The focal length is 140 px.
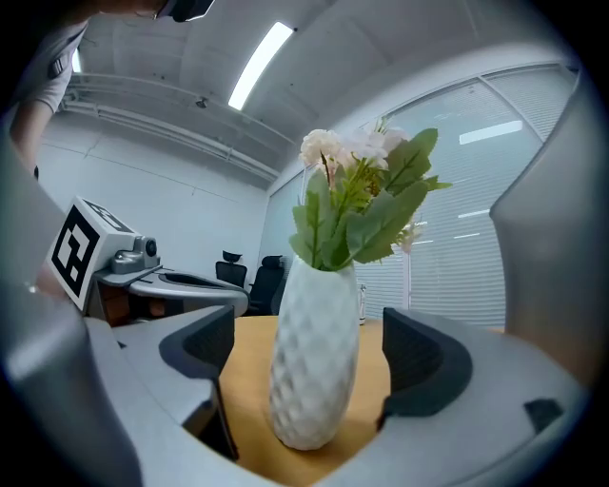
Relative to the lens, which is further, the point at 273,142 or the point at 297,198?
the point at 273,142

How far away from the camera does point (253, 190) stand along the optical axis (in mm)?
2694

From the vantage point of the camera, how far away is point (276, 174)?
257.7cm

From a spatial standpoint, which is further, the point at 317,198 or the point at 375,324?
the point at 375,324

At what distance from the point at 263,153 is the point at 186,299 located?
131.86 inches

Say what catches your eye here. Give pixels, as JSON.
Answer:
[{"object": "flowers", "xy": [358, 195]}, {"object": "vase", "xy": [315, 370]}]

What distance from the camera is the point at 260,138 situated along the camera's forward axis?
91.16 inches

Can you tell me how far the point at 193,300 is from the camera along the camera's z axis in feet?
0.280

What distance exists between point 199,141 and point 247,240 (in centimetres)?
186.6

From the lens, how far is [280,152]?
2653 millimetres

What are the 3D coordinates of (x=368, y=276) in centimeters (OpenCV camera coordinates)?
(40.5, 23.5, 88.1)

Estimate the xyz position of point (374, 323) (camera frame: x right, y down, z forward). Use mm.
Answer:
(271, 334, 497)

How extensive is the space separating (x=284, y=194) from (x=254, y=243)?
1.019 m

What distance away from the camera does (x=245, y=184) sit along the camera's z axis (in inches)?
103.17

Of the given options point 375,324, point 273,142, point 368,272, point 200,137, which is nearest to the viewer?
point 375,324

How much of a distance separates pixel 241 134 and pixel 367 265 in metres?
3.157

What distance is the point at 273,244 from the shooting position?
2007 millimetres

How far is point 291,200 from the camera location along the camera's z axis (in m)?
1.941
